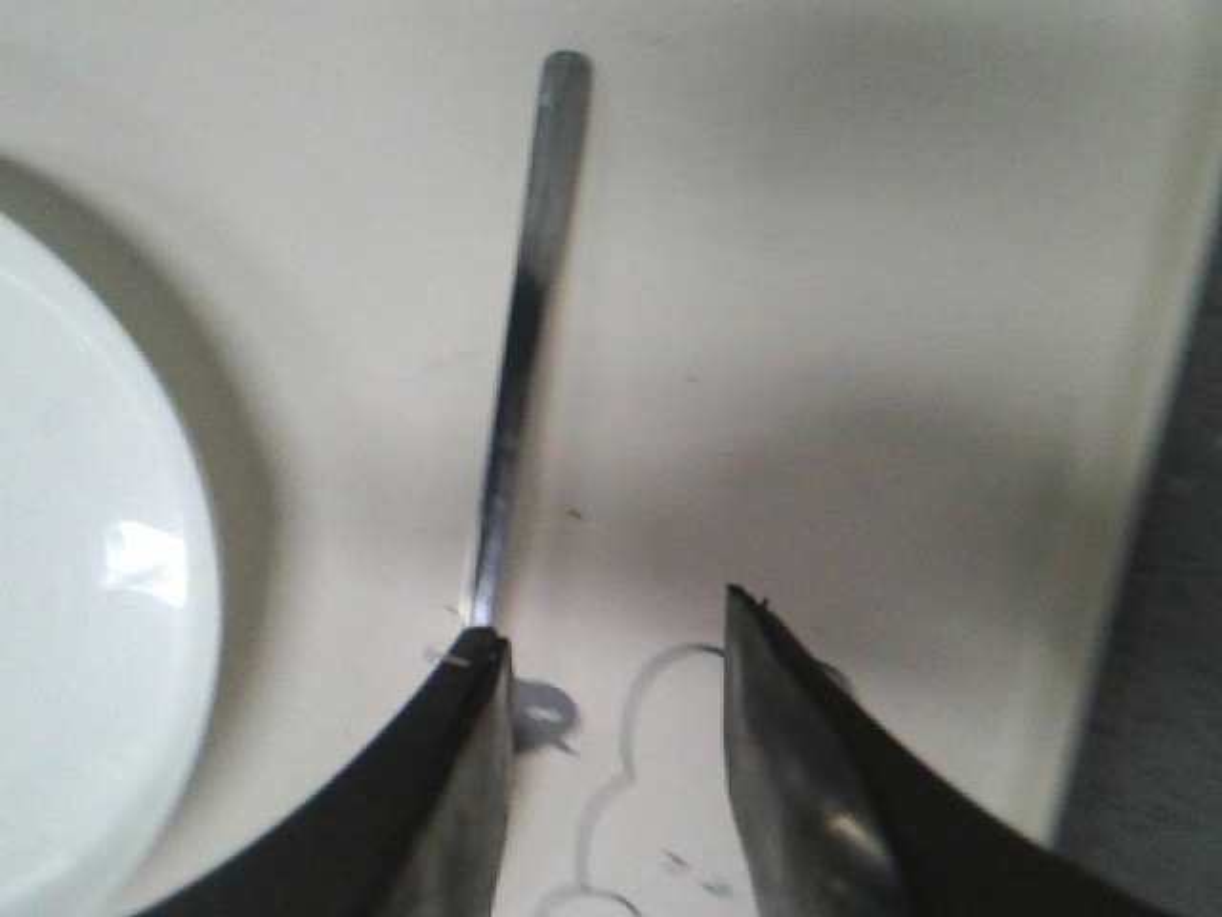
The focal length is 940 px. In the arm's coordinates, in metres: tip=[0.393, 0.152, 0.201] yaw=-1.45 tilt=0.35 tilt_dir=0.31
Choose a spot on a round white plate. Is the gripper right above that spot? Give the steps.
Round white plate: pixel (107, 558)
Spot straight below the gripper: (652, 584)
Error right in the picture ≈ -0.108 m
Error up in the picture ≈ 0.008 m
Picture right, in the arm's axes = (cos(yaw), sin(yaw)) = (cos(-1.45), sin(-1.45)) = (0.121, -0.993)
Picture up, in the arm's axes = (-sin(yaw), cos(yaw)) = (0.993, 0.121)
Move = error right · picture right + error up · picture up = -0.108 · (0.121, -0.993) + 0.008 · (0.993, 0.121) = (-0.005, 0.108) m
Goal = tip + move = (0.393, 0.152) + (-0.005, 0.108) = (0.388, 0.260) m
Distance to move = √((-0.005)² + 0.108²) = 0.108 m
Lined up (within 0.02 m)? 0.108 ≥ 0.02, so no
